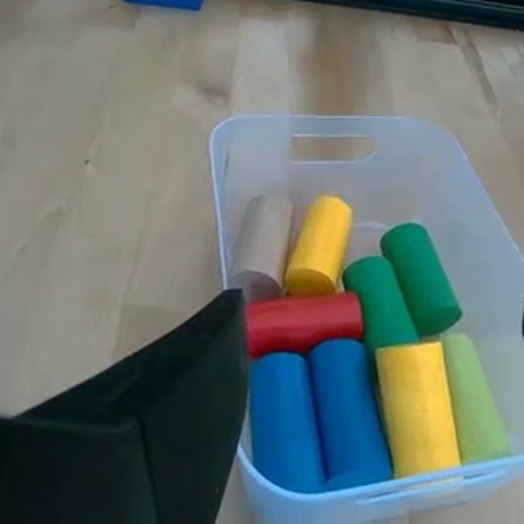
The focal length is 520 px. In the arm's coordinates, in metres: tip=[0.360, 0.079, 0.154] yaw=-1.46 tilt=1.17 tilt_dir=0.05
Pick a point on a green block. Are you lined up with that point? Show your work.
Green block: pixel (484, 445)
Going straight down, the gripper lands at: (332, 489)
Gap right in the picture ≈ 0.072 m
Gap up in the picture ≈ 0.034 m
Picture right, in the arm's axes = (cos(yaw), sin(yaw)) = (cos(-1.46), sin(-1.46)) = (0.111, -0.994)
Picture up, in the arm's axes = (-sin(yaw), cos(yaw)) = (0.994, 0.111)
Move = gap right × picture right + gap up × picture up = 0.072 × (0.111, -0.994) + 0.034 × (0.994, 0.111) = (0.042, -0.068) m
New position = tip + move = (0.360, 0.079) + (0.042, -0.068) = (0.402, 0.011) m
Distance to move = √(0.042² + (-0.068)²) = 0.080 m
Lined up (within 0.02 m)? 0.080 ≥ 0.02, so no
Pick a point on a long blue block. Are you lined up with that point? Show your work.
Long blue block: pixel (357, 454)
Going straight down, the gripper lands at: (332, 489)
Gap right in the picture ≈ 0.014 m
Gap up in the picture ≈ 0.026 m
Picture right, in the arm's axes = (cos(yaw), sin(yaw)) = (cos(-1.46), sin(-1.46)) = (0.111, -0.994)
Picture up, in the arm's axes = (-sin(yaw), cos(yaw)) = (0.994, 0.111)
Move = gap right × picture right + gap up × picture up = 0.014 × (0.111, -0.994) + 0.026 × (0.994, 0.111) = (0.027, -0.011) m
New position = tip + move = (0.360, 0.079) + (0.027, -0.011) = (0.387, 0.068) m
Distance to move = √(0.027² + (-0.011)²) = 0.029 m
Lined up (within 0.02 m)? 0.029 ≥ 0.02, so no
